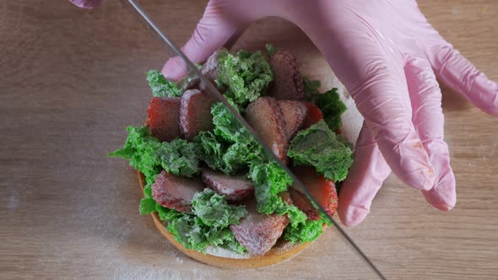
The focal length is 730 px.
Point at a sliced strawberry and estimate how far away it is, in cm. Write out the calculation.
Pixel: (269, 124)
Endpoints: (257, 99), (286, 160)
Apparent size = √((286 - 257)² + (160 - 99)²) = 68 px
Physical size ≈ 4.0 cm
Depth = focal length × physical size / apparent size = 730 × 4.0 / 68 = 42.9 cm
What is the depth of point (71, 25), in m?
0.53
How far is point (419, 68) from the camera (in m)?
0.48
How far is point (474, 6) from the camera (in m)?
0.56
